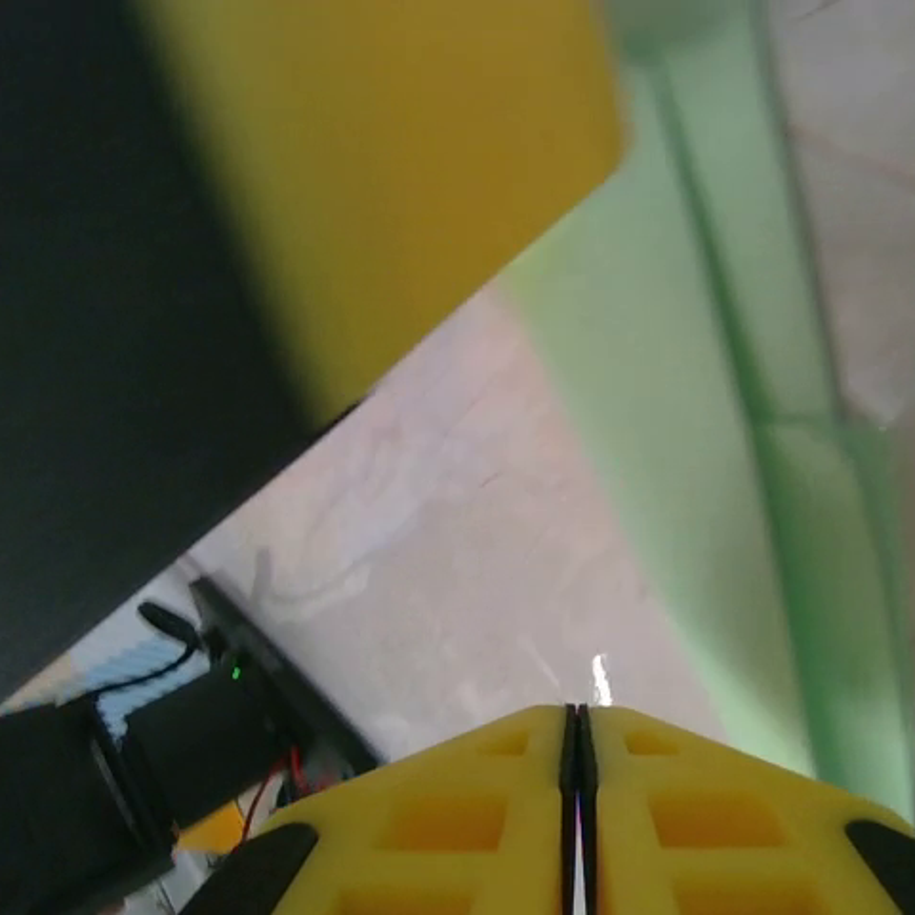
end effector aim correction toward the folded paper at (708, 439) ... Right: 0.018m / up: 0.030m
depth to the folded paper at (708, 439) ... 0.103m
